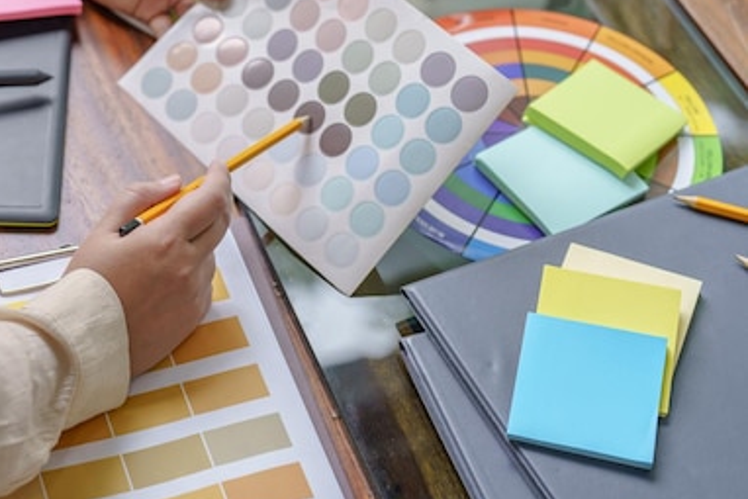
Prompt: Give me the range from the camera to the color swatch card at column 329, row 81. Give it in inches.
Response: That's 50.9 in.

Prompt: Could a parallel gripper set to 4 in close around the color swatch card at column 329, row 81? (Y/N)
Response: N

